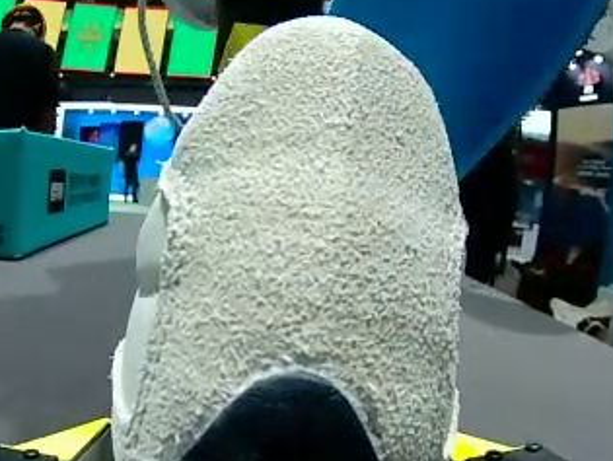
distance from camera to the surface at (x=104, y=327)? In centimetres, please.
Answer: 23.7 centimetres
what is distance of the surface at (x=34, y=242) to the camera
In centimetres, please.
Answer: 39.6 centimetres
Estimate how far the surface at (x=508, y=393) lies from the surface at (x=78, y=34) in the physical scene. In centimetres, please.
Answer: 640.4 centimetres
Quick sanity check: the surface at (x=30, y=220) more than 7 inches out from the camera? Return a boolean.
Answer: true
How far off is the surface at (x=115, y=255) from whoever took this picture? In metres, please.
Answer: 0.450 metres
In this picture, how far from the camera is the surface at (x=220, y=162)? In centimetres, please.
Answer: 6.8 centimetres
